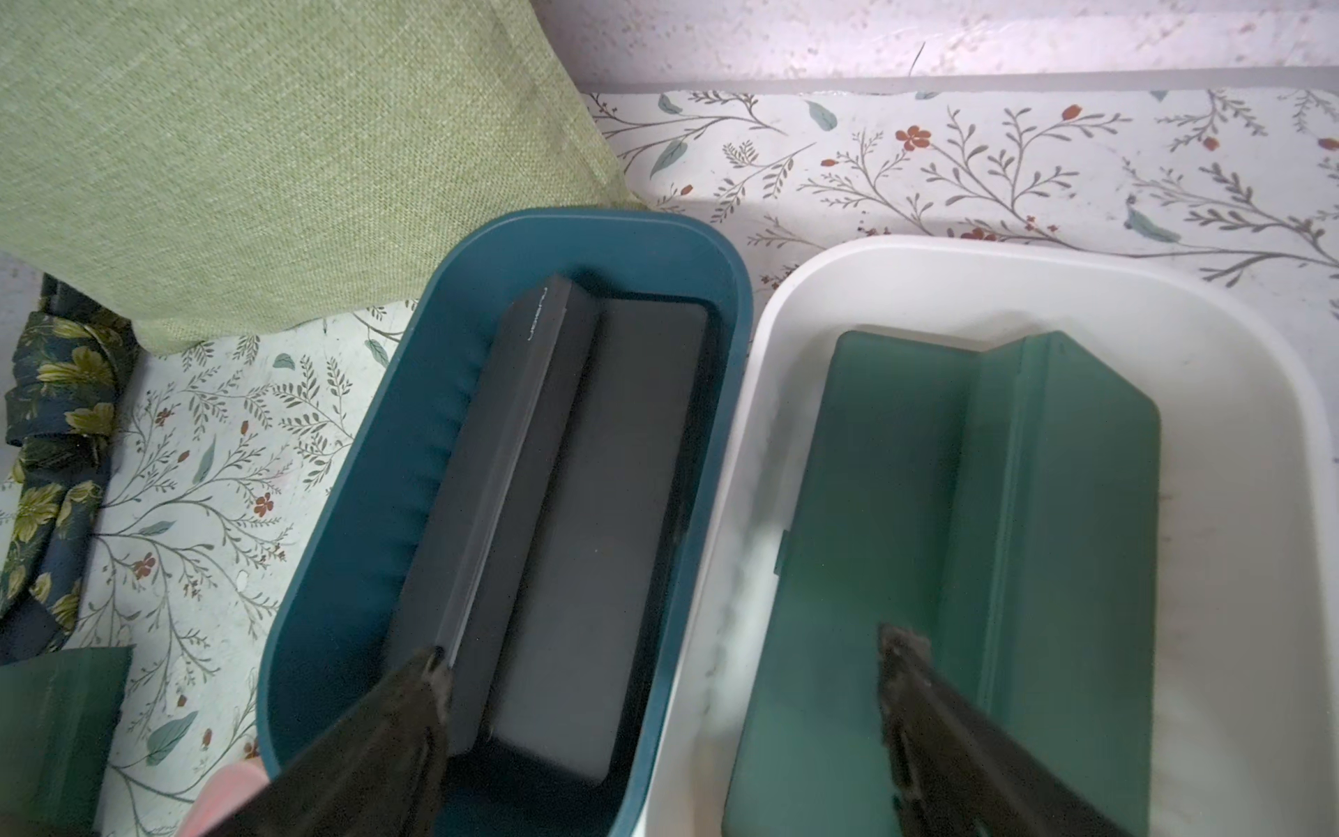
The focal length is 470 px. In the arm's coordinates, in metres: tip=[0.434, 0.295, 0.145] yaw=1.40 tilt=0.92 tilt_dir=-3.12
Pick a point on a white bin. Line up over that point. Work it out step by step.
White bin: pixel (1057, 291)
Going straight down, the gripper lands at: (735, 659)
Gap right in the image ≈ 0.134 m
Gap up in the image ≈ 0.118 m
Image right, in the arm's axes = (cos(yaw), sin(yaw)) = (cos(1.40), sin(1.40)) = (0.170, 0.985)
Image up, in the arm's axes = (-sin(yaw), cos(yaw)) = (-0.985, 0.170)
Move = gap right × image right + gap up × image up = 0.134 × (0.170, 0.985) + 0.118 × (-0.985, 0.170) = (-0.093, 0.152) m
Goal = tip + move = (0.434, 0.295) + (-0.093, 0.152) = (0.341, 0.447) m
Length of the move = √((-0.093)² + 0.152²) = 0.178 m
Lined up before moving (within 0.02 m)? 0.178 ≥ 0.02, so no
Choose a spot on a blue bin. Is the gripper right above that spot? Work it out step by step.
Blue bin: pixel (630, 254)
Going straight down, the gripper lands at: (735, 659)
Gap right in the image ≈ -0.036 m
Gap up in the image ≈ 0.170 m
Image right, in the arm's axes = (cos(yaw), sin(yaw)) = (cos(1.40), sin(1.40)) = (0.170, 0.985)
Image up, in the arm's axes = (-sin(yaw), cos(yaw)) = (-0.985, 0.170)
Move = gap right × image right + gap up × image up = -0.036 × (0.170, 0.985) + 0.170 × (-0.985, 0.170) = (-0.174, -0.007) m
Goal = tip + move = (0.434, 0.295) + (-0.174, -0.007) = (0.260, 0.288) m
Length of the move = √((-0.174)² + (-0.007)²) = 0.174 m
Lined up (within 0.02 m)? 0.174 ≥ 0.02, so no
